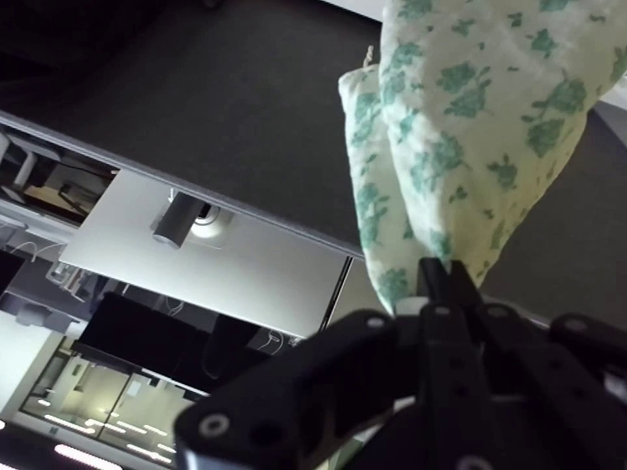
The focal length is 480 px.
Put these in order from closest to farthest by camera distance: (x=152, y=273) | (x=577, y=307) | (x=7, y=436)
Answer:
(x=577, y=307), (x=152, y=273), (x=7, y=436)

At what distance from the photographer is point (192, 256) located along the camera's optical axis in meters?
1.04

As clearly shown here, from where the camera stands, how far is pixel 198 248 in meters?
1.04

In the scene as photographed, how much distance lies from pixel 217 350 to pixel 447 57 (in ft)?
9.13

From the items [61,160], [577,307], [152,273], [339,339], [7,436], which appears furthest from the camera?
[7,436]

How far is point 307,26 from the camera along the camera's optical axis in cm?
84.8

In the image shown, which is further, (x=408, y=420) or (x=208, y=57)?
(x=208, y=57)

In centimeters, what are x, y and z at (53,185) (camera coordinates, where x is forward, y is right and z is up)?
(449.0, -229.3, 44.3)

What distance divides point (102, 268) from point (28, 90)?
1.588 ft

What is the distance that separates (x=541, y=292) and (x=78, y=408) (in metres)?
5.88

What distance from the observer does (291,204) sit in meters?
0.72

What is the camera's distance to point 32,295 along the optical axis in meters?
3.81

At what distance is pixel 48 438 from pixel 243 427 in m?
6.27

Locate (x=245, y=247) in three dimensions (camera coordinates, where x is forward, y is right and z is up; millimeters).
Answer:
(1041, -144, -27)

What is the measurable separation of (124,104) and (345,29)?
39.2cm

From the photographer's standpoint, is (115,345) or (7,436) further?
(7,436)

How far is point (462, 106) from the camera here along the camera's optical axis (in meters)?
0.18

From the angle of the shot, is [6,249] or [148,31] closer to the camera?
[148,31]

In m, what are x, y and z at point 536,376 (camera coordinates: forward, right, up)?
(0.090, 0.044, -0.028)

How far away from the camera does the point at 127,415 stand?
545.7cm

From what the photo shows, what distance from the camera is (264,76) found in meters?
0.80

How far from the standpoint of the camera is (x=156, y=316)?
10.703 ft

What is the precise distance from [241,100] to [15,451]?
5.74m
